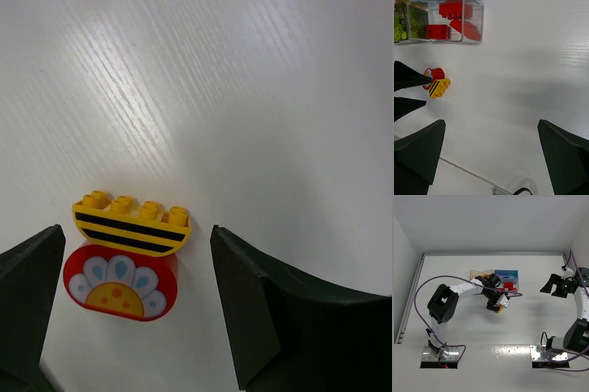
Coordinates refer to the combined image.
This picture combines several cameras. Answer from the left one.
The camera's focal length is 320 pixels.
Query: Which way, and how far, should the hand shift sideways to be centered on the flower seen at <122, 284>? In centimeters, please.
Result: 0.9 centimeters to the left
